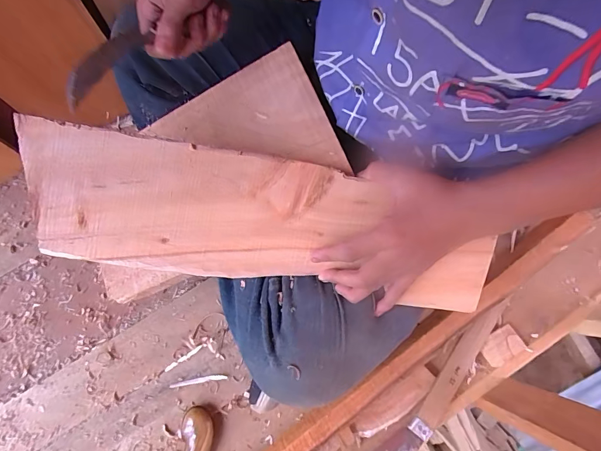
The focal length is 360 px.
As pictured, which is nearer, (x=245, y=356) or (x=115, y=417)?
(x=245, y=356)

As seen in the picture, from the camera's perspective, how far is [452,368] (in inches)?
21.06

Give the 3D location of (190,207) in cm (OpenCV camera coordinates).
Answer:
(-10.7, -1.7, 34.1)

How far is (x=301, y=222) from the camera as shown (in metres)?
0.36

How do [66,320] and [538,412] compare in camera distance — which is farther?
[66,320]

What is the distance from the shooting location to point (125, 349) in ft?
1.76

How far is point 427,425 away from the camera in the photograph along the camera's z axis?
20.06 inches

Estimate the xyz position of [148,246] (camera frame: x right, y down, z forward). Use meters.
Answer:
(-0.147, 0.020, 0.337)

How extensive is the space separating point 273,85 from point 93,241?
0.858ft

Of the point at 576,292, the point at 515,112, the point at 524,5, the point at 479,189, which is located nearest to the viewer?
the point at 524,5

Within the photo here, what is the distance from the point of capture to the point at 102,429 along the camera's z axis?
1.679 feet

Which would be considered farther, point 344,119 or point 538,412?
point 538,412

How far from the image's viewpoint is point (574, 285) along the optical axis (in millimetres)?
601

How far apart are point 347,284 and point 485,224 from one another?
0.13m

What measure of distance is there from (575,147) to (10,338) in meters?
0.75

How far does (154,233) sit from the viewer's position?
13.24 inches

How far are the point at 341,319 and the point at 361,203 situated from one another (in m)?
0.12

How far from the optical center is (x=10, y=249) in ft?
1.82

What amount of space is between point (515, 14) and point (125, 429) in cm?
63.5

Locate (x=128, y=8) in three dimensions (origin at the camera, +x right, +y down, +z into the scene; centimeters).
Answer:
(-23.4, -29.5, 47.5)

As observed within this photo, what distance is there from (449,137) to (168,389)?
0.51 m

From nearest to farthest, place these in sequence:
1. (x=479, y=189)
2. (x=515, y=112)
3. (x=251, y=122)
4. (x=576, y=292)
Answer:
(x=515, y=112) < (x=479, y=189) < (x=251, y=122) < (x=576, y=292)

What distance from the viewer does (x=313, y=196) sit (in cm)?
35.8
